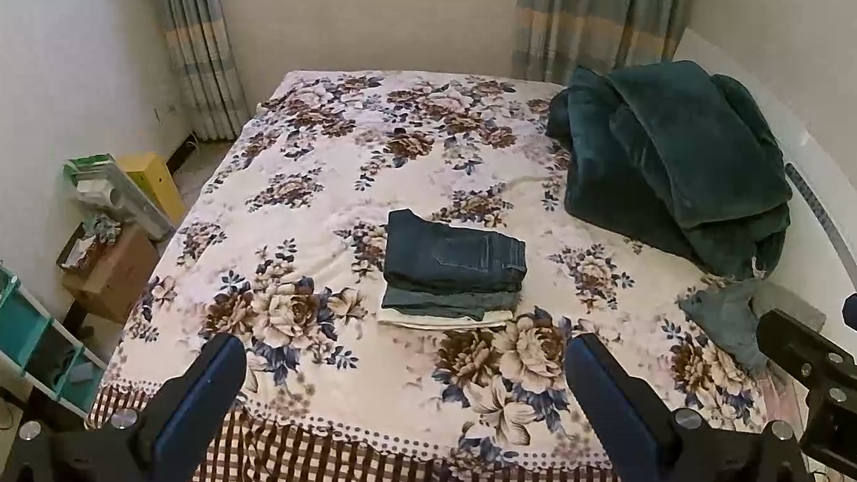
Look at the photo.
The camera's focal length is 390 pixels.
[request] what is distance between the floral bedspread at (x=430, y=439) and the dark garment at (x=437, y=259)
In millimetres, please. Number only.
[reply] 393
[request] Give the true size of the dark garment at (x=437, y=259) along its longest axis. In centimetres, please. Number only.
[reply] 31.5
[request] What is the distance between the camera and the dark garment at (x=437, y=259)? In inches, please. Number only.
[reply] 33.9
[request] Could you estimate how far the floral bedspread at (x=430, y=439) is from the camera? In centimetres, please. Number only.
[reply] 66.4
